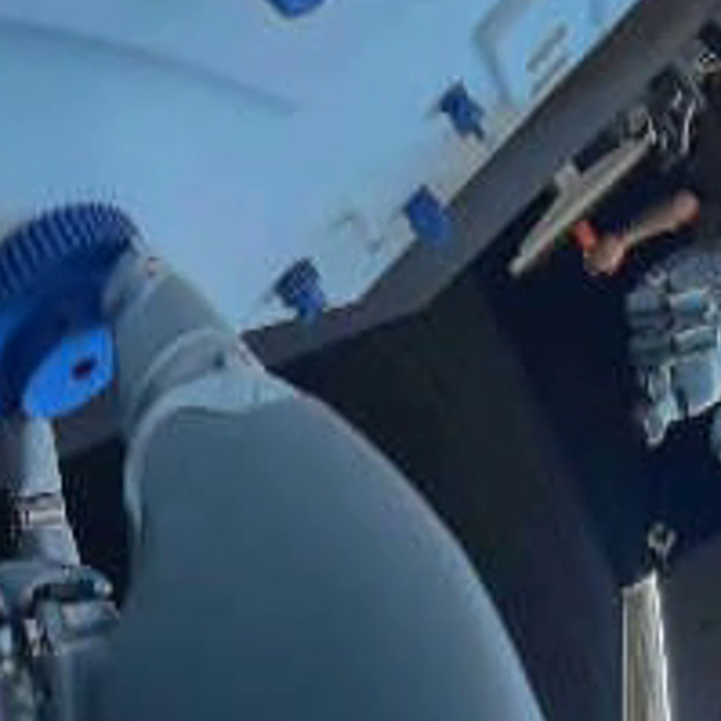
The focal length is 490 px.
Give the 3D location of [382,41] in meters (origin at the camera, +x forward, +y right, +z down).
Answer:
(0.144, 0.011, -0.076)

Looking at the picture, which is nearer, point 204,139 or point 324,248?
point 204,139

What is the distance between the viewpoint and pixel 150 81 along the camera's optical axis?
0.300ft

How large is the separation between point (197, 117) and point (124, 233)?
0.03 meters

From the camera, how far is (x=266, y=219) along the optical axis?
183mm

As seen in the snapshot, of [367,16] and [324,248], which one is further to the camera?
[324,248]

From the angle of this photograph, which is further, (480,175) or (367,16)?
(480,175)

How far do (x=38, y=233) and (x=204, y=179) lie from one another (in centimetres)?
5.3

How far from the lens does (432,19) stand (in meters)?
0.15

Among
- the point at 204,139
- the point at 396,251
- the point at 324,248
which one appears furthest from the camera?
the point at 396,251

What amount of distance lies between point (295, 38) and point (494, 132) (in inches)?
8.96

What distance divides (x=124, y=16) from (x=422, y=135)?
0.18 m

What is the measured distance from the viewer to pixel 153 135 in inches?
4.12

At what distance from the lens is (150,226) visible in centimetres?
13.0

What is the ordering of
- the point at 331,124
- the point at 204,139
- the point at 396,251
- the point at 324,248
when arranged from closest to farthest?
the point at 204,139
the point at 331,124
the point at 324,248
the point at 396,251

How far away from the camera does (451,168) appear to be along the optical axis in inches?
12.09

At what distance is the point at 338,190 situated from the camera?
0.697ft

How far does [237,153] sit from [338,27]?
0.04 metres

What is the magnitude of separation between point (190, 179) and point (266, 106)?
0.085ft

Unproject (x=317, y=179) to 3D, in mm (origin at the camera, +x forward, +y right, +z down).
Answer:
(189, -14, -55)

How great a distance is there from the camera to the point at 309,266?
245 millimetres

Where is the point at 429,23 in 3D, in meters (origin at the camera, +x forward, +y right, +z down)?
(0.155, 0.028, -0.086)

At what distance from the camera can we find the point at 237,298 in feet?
0.73
